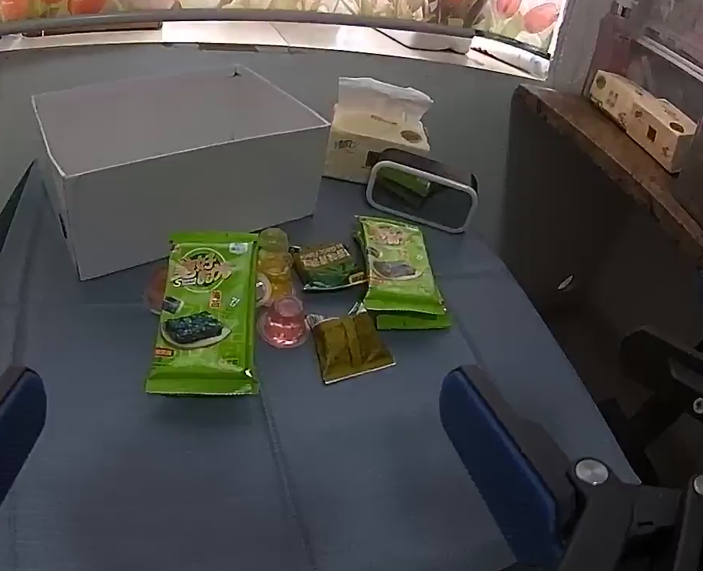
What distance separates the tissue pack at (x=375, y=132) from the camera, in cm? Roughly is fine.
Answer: 61
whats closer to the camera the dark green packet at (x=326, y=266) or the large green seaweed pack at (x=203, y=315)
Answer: large green seaweed pack
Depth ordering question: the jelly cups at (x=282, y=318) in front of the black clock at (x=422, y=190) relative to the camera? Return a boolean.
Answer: True
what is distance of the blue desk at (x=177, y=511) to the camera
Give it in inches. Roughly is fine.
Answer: 12
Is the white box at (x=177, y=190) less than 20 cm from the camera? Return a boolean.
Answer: False
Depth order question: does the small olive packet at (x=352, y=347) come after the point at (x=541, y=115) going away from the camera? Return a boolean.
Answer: False
